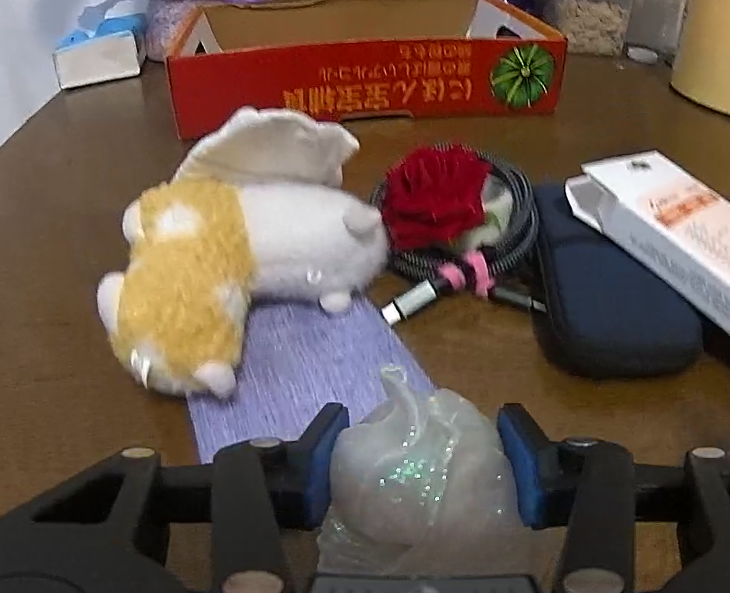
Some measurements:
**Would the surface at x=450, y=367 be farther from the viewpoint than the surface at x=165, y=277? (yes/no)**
yes

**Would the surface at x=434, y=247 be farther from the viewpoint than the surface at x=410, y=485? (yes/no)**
yes

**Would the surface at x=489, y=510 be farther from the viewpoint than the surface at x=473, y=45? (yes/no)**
no

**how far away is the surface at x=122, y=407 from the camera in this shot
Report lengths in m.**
0.232

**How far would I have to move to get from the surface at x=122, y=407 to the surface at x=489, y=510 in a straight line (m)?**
0.175

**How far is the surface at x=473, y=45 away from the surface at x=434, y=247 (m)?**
0.230

